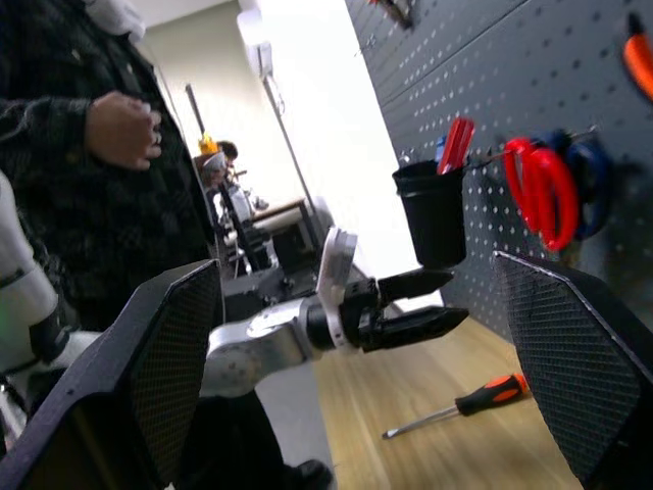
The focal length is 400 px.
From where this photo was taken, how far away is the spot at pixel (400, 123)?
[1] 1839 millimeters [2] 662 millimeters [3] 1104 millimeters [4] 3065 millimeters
2
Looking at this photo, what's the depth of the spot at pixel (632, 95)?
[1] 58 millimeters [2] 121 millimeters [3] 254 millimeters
3
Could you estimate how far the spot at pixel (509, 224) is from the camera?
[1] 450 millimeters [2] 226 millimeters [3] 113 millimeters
1
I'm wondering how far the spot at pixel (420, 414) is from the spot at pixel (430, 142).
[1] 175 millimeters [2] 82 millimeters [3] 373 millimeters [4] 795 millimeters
3
